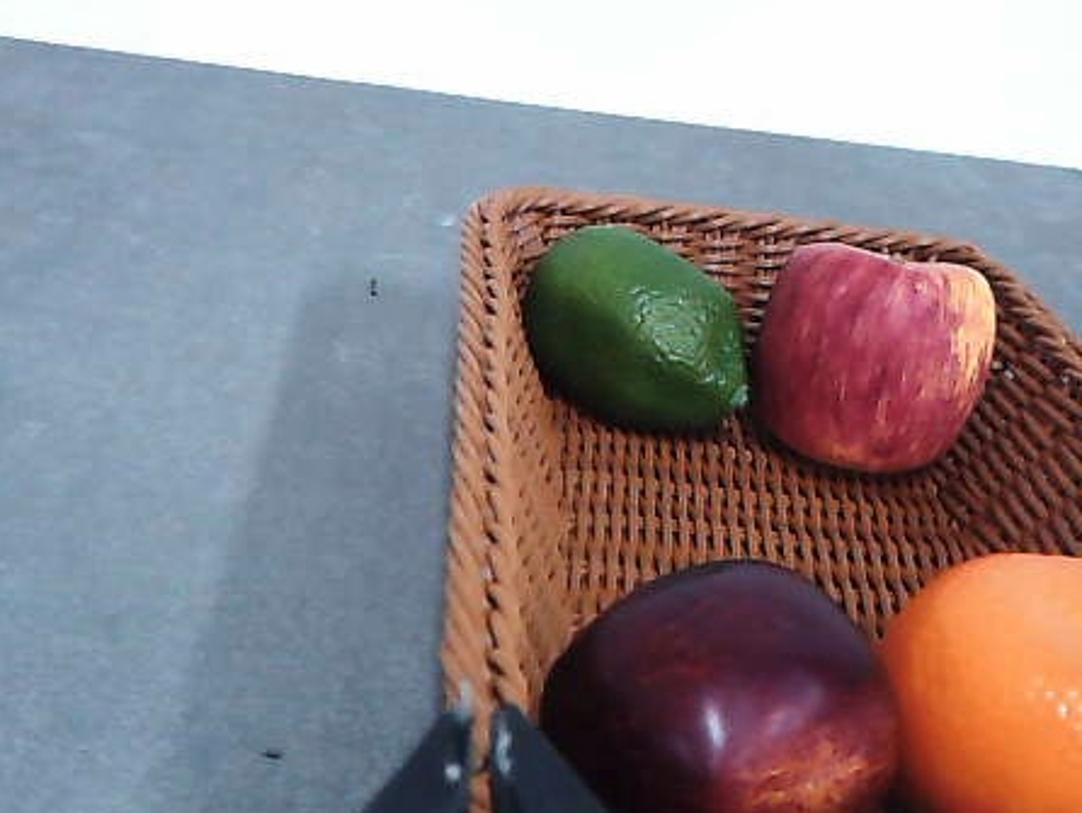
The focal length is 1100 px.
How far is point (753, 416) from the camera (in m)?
0.387
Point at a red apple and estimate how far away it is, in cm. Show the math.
Location: (874, 350)
Edges: (758, 341), (983, 380)
Span in the image = √((983 - 758)² + (380 - 341)²) = 228 px
Actual span ≈ 6.8 cm
Distance from the camera = focal length · actual span / span in the image = 1100 · 6.8 / 228 = 32.8 cm
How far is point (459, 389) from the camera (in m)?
0.285
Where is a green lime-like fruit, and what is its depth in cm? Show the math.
Location: (631, 331)
Edges: (635, 231), (635, 428)
Span in the image = 428 - 231 = 197 px
Actual span ≈ 6.5 cm
Distance from the camera = focal length · actual span / span in the image = 1100 · 6.5 / 197 = 36.3 cm
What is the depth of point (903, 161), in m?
0.703
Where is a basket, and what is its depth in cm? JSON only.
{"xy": [571, 508], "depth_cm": 33.3}
